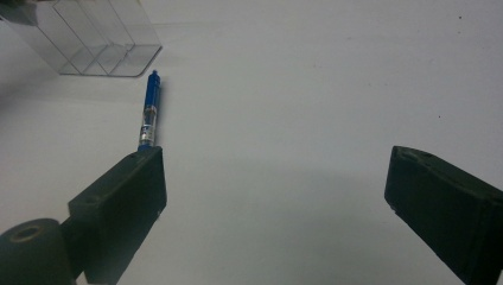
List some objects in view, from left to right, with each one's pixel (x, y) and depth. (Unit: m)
- clear plastic organizer: [75, 37]; 0.248 m
- blue pen: [146, 140]; 0.203 m

